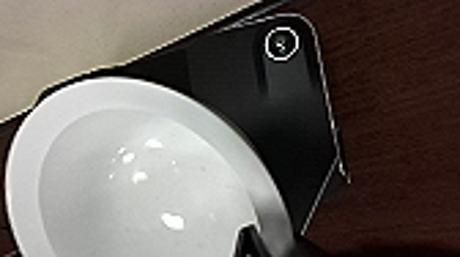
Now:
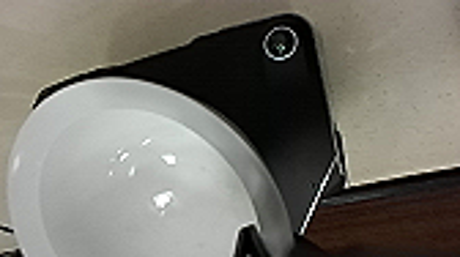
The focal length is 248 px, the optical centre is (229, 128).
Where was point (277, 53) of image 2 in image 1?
[277, 53]
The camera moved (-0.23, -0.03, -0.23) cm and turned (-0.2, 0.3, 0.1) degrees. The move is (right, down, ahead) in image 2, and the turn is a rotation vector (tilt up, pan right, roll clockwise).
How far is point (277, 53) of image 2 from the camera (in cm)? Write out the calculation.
In image 1: (277, 53)
Lens distortion: small
Without the rotation = (277, 53) rotated by (0.2, -0.3, -0.1) degrees = (276, 52)
Shift in x = 276 − 277 = -1 px, too small to triangulate
Depth ≈ 40.6 cm
